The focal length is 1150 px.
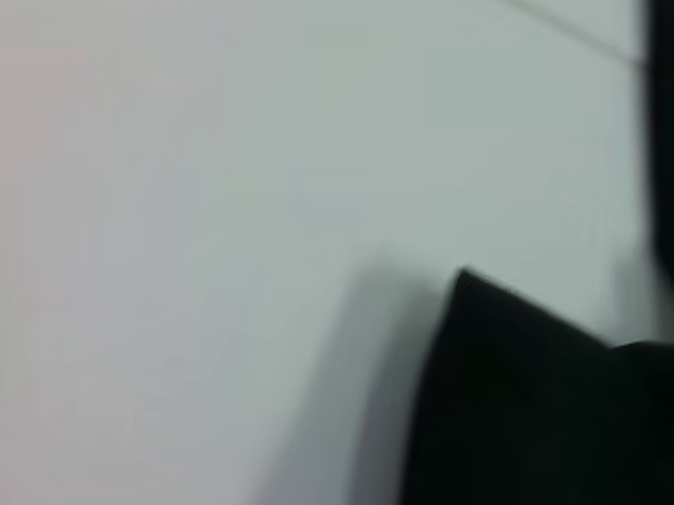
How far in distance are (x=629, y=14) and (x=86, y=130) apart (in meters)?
0.23

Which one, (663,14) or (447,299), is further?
(663,14)

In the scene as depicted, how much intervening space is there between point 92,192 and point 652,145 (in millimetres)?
205

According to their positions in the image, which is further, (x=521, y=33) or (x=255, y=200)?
(x=521, y=33)

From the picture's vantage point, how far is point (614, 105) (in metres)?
0.39

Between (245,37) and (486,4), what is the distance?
3.97 inches

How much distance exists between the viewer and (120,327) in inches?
9.93

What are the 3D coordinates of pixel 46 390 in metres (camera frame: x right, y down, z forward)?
(-0.058, 0.028, 0.236)

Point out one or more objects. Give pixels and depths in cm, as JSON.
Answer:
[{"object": "desk", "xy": [107, 278], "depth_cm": 25.7}]

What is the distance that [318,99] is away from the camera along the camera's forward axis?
1.051 feet

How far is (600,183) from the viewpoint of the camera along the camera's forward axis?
36.4 cm

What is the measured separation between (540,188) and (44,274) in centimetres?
15.8

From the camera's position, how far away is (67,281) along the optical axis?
0.25 meters

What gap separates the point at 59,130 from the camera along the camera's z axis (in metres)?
0.27

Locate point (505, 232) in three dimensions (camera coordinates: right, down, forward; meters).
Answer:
(0.048, -0.006, 0.329)

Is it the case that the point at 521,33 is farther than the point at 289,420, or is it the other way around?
the point at 521,33

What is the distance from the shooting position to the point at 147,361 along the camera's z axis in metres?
0.25

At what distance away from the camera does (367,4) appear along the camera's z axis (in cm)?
35.3
